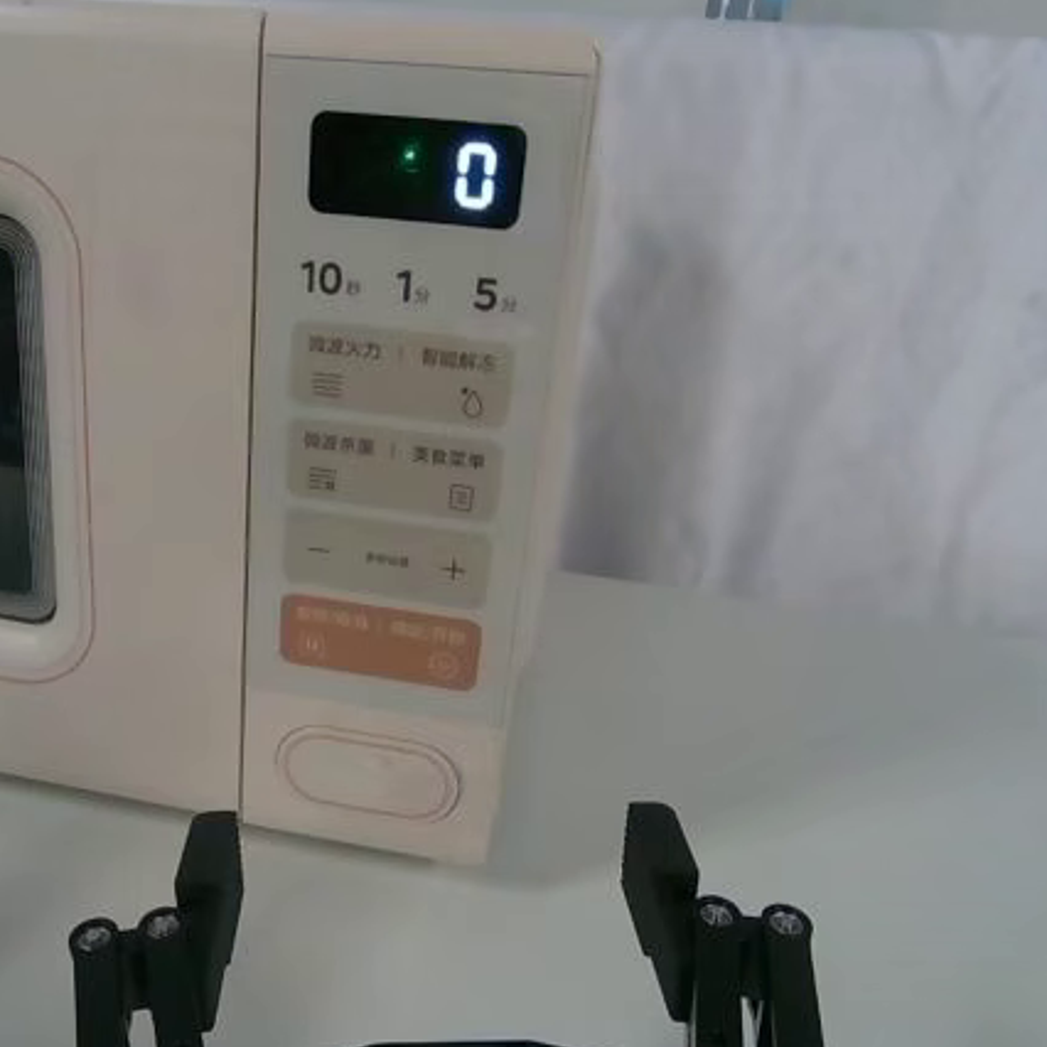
**how long the orange key in real life**
5.7 centimetres

**What is the true 3D distance from the orange key at (384, 647) to the button at (374, 775)?**
4.5 centimetres

**Estimate the distance between the camera and the orange key.**
27.8 centimetres

**length the button please**
5.6 centimetres

